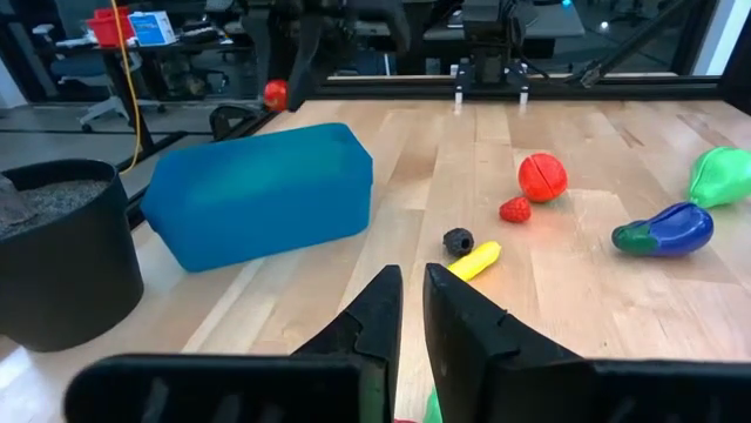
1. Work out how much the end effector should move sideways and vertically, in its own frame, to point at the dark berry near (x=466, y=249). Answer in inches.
Right 2.3 inches, down 2.9 inches.
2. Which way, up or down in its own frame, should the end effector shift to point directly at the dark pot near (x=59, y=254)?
Down.
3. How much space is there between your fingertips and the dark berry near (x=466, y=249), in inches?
Around 8.0 inches.
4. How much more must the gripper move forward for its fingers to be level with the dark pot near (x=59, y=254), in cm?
Around 10.4 centimeters.
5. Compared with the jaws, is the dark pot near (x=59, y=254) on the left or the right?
Left.
